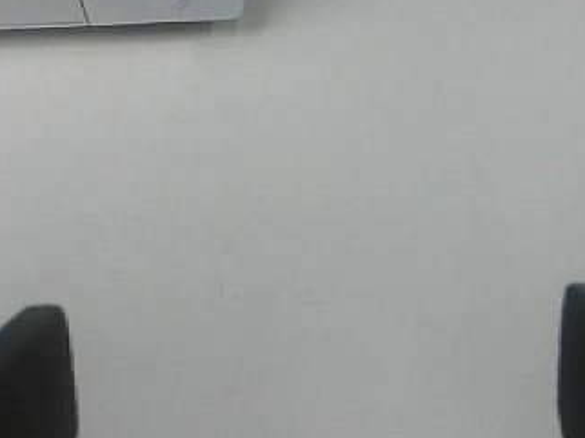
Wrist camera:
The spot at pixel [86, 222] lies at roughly forty-six centimetres from the camera.
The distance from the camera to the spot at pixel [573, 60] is fifty centimetres.
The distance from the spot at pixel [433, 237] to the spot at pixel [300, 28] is seventeen centimetres.
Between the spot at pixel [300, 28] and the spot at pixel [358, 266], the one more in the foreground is the spot at pixel [358, 266].
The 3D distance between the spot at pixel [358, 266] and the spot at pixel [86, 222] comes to fourteen centimetres.
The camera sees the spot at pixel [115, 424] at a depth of forty centimetres.
